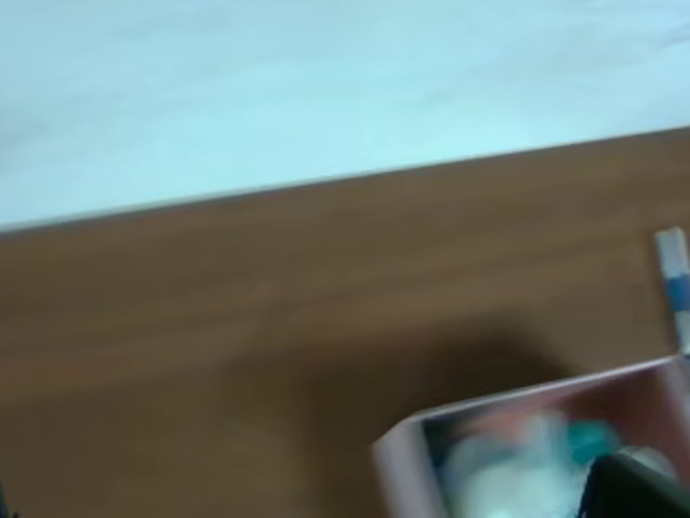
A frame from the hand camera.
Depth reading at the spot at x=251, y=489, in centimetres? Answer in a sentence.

From the viewpoint of this photo, the spot at x=251, y=489 is 43.4 cm away.

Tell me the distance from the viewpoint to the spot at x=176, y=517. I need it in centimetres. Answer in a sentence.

The spot at x=176, y=517 sits 41.9 cm from the camera.

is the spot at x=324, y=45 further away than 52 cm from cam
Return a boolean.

False

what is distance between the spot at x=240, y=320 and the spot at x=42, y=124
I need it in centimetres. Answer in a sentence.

As the crow flies, the spot at x=240, y=320 to the spot at x=42, y=124 is 20.6 cm.

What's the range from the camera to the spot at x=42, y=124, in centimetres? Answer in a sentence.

In this image, the depth of the spot at x=42, y=124 is roughly 40.5 cm.

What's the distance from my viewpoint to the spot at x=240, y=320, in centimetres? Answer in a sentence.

From the lens, the spot at x=240, y=320 is about 48.9 cm away.

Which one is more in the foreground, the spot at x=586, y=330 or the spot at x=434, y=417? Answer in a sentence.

For the spot at x=586, y=330 versus the spot at x=434, y=417, closer to the camera is the spot at x=434, y=417.

